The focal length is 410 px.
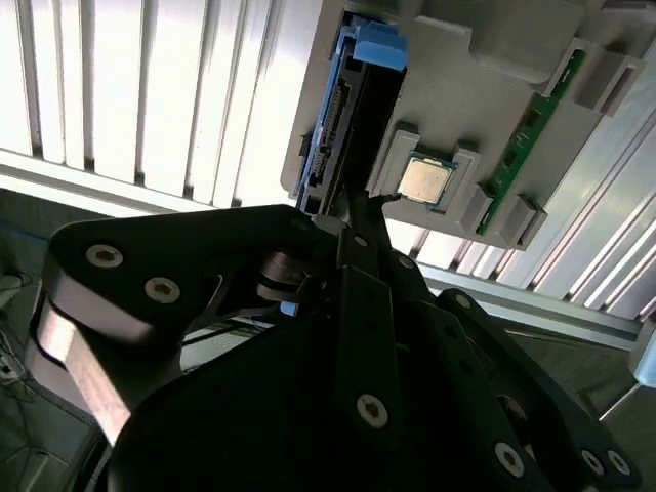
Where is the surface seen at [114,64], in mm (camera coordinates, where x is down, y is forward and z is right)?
(-125, 279, -147)

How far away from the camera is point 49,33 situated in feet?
0.883

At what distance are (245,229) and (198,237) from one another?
1.3 centimetres

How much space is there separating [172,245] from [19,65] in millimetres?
293

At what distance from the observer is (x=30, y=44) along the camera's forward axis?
274 millimetres

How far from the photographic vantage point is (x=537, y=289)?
0.371 meters

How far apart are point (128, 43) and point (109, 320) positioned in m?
0.267

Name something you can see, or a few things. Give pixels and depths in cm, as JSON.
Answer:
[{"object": "green memory stick", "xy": [533, 114], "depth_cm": 27.0}, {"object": "disk", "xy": [354, 114], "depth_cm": 14.2}, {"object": "processor chip", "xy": [420, 179], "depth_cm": 29.8}]

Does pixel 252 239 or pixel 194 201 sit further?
pixel 194 201

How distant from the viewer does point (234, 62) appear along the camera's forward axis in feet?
0.904

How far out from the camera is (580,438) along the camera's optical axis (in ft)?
0.275

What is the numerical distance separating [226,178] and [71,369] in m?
0.258

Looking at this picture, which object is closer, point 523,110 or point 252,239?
point 252,239

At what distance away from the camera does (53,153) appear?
315 millimetres

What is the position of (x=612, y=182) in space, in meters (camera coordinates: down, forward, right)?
(-0.048, 0.314, 0.224)

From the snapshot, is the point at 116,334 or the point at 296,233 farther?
the point at 296,233

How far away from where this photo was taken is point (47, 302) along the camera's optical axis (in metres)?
0.077

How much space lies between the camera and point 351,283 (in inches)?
3.67
